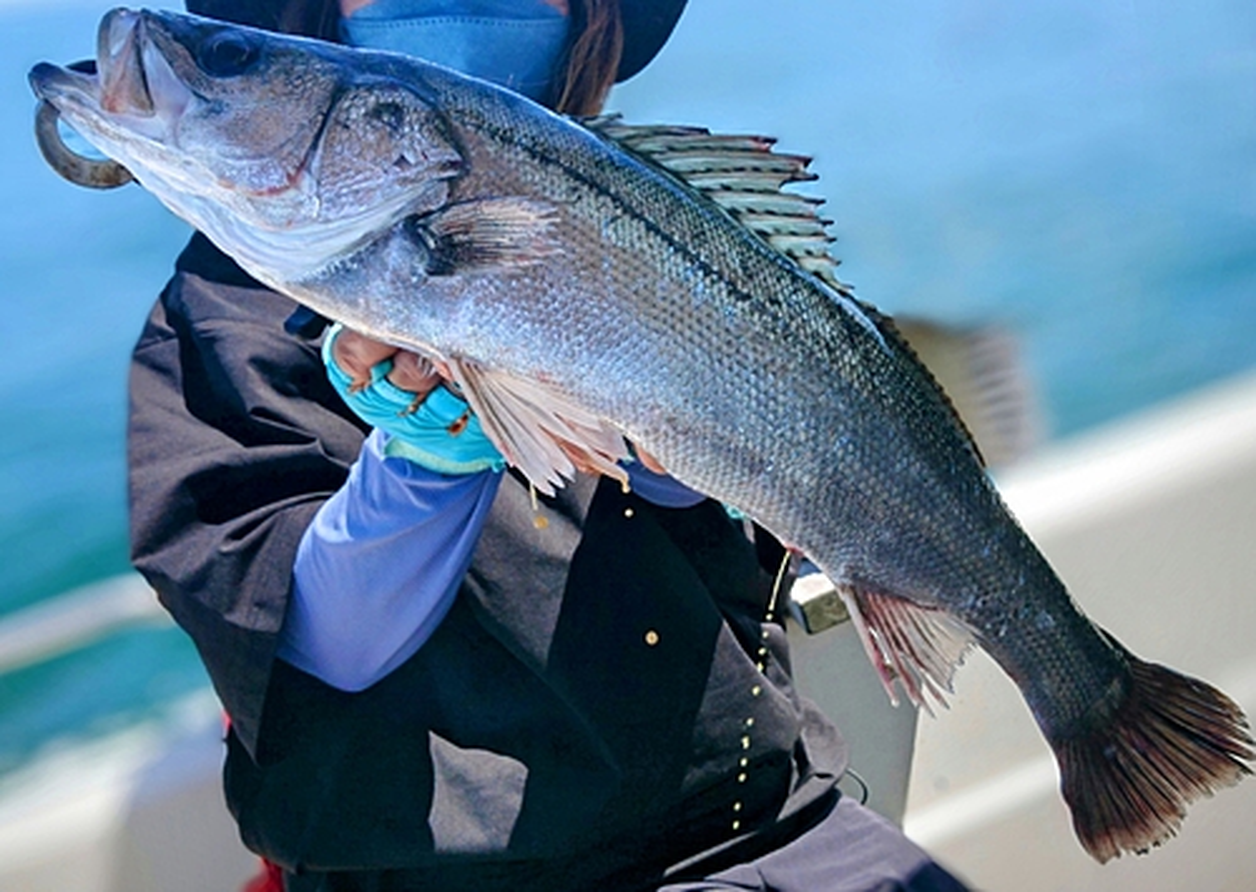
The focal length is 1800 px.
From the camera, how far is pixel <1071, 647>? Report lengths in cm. 112.1cm
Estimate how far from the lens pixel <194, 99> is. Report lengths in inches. 36.6in
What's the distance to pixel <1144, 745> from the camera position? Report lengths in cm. 114.0cm
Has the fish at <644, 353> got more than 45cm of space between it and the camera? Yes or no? yes
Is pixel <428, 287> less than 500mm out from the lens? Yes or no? no
